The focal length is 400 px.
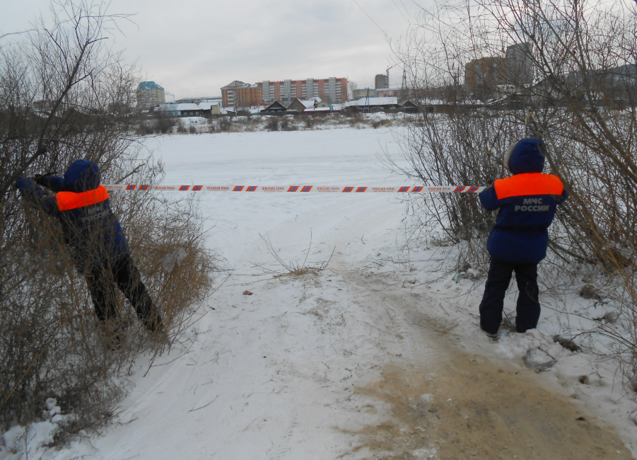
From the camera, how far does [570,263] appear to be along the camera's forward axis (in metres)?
4.80

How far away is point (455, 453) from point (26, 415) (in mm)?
3032

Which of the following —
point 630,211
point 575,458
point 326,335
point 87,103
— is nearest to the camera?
point 575,458

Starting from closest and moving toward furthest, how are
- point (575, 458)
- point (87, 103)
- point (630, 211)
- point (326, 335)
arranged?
point (575, 458) < point (630, 211) < point (326, 335) < point (87, 103)

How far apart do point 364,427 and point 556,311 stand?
8.25 feet

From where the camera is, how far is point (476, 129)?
5898 millimetres

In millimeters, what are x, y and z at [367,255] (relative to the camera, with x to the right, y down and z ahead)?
(821, 428, 6699)

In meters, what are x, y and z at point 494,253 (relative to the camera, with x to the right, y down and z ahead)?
(1.69, 0.22, 3.88)

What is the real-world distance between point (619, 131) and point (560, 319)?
1.86 metres

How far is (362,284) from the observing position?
18.4ft

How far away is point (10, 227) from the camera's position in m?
3.58

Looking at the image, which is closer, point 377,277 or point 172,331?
point 172,331

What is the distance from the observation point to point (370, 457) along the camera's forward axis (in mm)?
2719

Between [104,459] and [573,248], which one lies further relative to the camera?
[573,248]

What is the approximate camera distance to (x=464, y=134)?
6020mm

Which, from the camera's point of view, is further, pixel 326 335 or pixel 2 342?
pixel 326 335

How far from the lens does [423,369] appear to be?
12.0ft

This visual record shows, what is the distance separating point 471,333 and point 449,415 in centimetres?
134

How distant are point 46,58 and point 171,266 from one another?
284 cm

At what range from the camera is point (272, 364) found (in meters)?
3.89

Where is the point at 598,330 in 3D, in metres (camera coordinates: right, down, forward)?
(2.63, 0.94, 3.80)

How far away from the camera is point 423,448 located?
2775 millimetres

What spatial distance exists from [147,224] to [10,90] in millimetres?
1981
